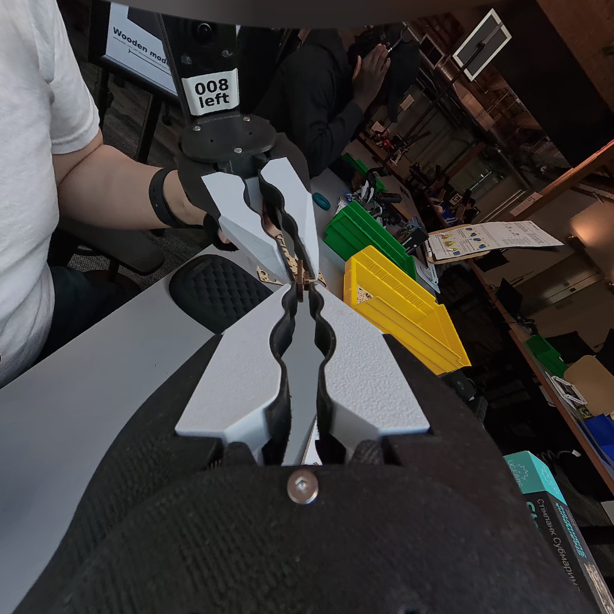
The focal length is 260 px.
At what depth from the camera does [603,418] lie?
1467mm

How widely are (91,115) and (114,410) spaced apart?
32.1cm

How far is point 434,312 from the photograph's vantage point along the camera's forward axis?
71.0 centimetres

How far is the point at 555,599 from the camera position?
0.040 m

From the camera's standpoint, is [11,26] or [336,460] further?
[336,460]

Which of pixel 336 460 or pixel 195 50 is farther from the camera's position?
pixel 336 460

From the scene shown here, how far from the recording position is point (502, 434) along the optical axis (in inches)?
81.93

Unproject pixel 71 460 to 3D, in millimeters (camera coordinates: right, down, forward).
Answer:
(-179, 116, 196)

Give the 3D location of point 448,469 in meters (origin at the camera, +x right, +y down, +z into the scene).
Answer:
(0.031, 0.036, 0.056)

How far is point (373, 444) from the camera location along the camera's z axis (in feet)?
0.198

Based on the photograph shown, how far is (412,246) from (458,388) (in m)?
0.729

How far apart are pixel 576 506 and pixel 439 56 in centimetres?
668.9

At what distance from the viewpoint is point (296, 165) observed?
0.191 meters

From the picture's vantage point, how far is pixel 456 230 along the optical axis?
126.6 cm

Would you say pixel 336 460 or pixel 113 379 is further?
pixel 336 460

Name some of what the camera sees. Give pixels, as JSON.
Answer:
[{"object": "disc", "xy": [301, 282]}]

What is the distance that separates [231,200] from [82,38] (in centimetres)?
300.9

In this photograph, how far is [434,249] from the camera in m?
1.177
